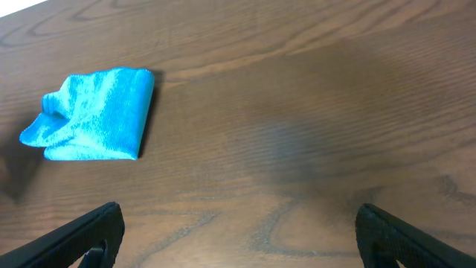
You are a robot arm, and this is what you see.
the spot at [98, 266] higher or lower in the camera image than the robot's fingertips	lower
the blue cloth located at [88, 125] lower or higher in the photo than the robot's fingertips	higher
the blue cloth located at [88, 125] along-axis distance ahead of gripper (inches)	7.3
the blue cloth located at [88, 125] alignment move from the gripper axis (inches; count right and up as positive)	-6.8, -1.4
